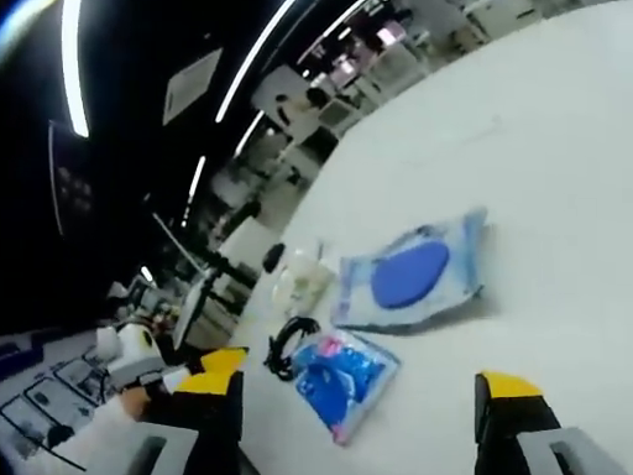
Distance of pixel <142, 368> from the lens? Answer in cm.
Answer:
Roughly 22.7cm.
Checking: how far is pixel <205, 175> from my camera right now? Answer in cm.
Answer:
The camera is 494.3cm from pixel <205, 175>.
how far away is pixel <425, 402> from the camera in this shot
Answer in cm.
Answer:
Around 17.2cm.
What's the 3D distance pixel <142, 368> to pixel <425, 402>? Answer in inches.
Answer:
Somewhere around 11.9in.
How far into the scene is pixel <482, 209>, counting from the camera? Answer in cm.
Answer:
Pixel <482, 209> sits about 21.6cm away.
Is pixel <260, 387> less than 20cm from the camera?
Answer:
no
